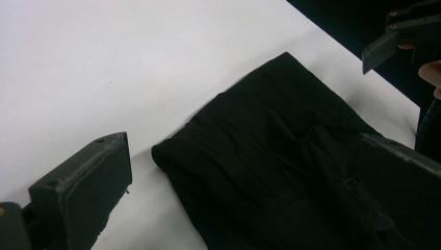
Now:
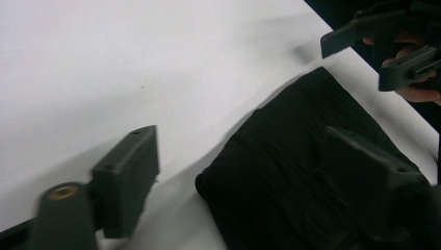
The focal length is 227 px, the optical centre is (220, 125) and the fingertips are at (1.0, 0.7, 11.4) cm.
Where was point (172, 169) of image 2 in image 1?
[136, 148]
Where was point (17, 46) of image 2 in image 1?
out of view
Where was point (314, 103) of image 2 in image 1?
[280, 85]
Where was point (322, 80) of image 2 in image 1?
[286, 64]
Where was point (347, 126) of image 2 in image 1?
[315, 104]
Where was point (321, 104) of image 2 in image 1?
[288, 86]
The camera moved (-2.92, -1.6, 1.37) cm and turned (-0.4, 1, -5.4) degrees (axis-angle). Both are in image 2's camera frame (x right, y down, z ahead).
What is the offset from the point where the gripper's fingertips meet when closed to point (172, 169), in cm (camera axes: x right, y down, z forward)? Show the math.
Match in image 1: (136, 148)
Lens distortion: small
Corrected for the turn = (136, 148) rotated by (0.4, -1, 5.4) degrees = (130, 138)
Disparity in x = 130 − 172 = -42 px
Pixels from centre = 130 − 220 = -90 px
Depth = (focal length × move right − pixels from centre × move ahead) ÷ disparity = (227 × (-2.92) − (-90) × 1.37) ÷ (-42) = (-662.84 − (-123.3)) ÷ (-42) = -539.54 ÷ (-42) = 12.8 cm
Right of the camera = (x − centre x) × depth ÷ focal length = (172 − 220) × 12.8 ÷ 227 = -2.7 cm
Down from the camera = (y − centre y) × depth ÷ focal length = (169 − 125) × 12.8 ÷ 227 = 2.5 cm
Offset = (right, down, depth) − fingertips = (-2.7, 2.5, 12.8) − (1.0, 0.7, 11.4) = (-3.7, 1.8, 1.4) cm
Would closing now pinch that exact spot? no
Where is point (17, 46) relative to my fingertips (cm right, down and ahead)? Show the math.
Match in image 1: out of view, so can't triangulate
Depth by eye ≈ 11.9 cm
Right of the camera ≈ -10.8 cm
Down from the camera ≈ -4.2 cm
Offset = (right, down, depth) − fingertips = (-10.8, -4.2, 11.9) − (1.0, 0.7, 11.4) = (-11.8, -4.9, 0.5) cm
Would closing now pinch that exact spot? no
